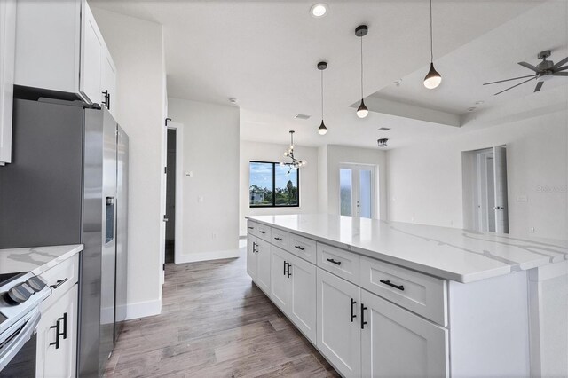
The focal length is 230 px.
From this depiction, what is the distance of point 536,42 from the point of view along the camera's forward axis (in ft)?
8.88

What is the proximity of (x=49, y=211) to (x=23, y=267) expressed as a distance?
1.47 feet

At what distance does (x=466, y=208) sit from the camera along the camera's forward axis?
6.14 m

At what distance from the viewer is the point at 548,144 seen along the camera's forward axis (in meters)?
4.70

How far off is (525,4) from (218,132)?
4140 millimetres

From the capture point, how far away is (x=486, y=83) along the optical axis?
3.35m

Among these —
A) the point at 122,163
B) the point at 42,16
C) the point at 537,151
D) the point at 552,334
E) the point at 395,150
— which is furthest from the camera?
the point at 395,150

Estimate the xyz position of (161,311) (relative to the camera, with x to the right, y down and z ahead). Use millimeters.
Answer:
(-1258, 1258, 2406)

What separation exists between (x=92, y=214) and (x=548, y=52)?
16.3 feet

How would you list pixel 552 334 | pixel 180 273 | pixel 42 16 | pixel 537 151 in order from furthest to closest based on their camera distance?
pixel 537 151, pixel 180 273, pixel 42 16, pixel 552 334

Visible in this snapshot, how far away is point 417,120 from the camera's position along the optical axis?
4.95 metres

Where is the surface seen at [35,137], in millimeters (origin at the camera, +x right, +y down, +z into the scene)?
(-1305, -268, 1228)

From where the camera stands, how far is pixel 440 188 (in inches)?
266

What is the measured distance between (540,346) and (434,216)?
6.75 meters

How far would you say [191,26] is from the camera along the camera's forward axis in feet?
7.74

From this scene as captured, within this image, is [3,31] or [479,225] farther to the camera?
[479,225]

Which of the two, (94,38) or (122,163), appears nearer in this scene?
(94,38)

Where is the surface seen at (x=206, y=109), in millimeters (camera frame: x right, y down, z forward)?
(-1438, -1470, 4320)

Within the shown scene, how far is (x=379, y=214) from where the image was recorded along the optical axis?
8.62 metres

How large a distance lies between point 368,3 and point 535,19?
183cm

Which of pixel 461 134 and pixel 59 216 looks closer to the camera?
pixel 59 216

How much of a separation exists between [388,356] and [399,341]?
0.13m

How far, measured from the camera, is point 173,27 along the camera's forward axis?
2.38 metres
